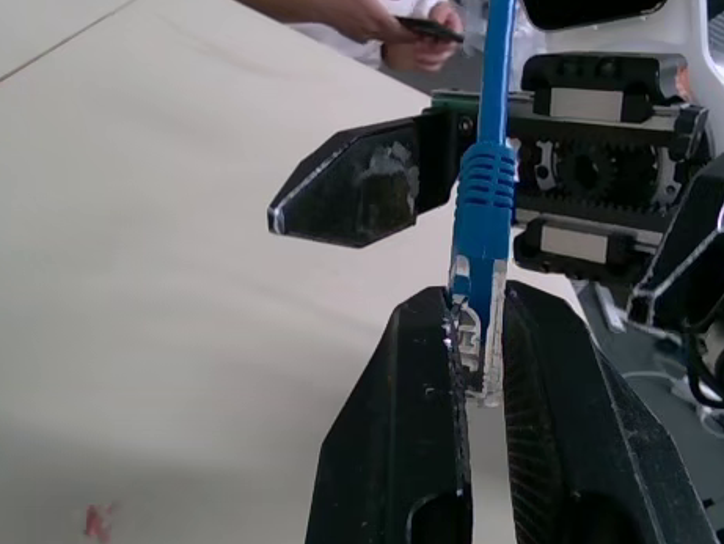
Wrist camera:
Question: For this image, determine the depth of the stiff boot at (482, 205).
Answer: Approximately 9.6cm

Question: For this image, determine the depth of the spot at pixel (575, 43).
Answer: Approximately 15.5cm

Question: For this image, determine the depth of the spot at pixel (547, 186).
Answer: Approximately 16.1cm

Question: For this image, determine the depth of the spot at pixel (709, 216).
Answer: Approximately 11.8cm

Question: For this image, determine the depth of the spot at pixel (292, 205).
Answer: Approximately 12.5cm

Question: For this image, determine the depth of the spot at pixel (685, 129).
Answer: Approximately 13.8cm

